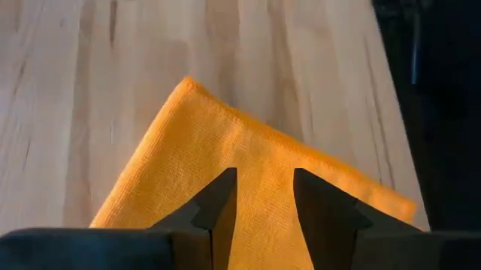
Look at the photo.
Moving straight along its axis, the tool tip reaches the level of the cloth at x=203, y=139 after 71 mm.
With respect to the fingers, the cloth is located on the left.
